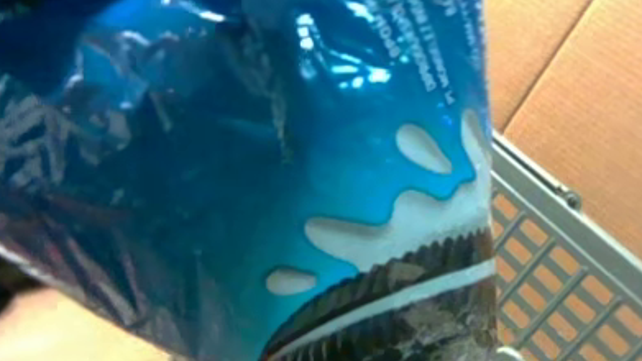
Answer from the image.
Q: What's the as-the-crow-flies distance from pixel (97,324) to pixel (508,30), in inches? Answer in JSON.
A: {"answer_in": 22}
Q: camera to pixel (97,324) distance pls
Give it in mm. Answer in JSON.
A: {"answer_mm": 478}
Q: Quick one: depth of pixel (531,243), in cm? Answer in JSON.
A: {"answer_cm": 47}
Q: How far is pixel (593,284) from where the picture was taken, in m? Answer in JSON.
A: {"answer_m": 0.42}
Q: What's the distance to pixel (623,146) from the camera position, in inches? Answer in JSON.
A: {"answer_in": 23}
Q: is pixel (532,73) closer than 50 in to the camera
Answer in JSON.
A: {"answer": true}
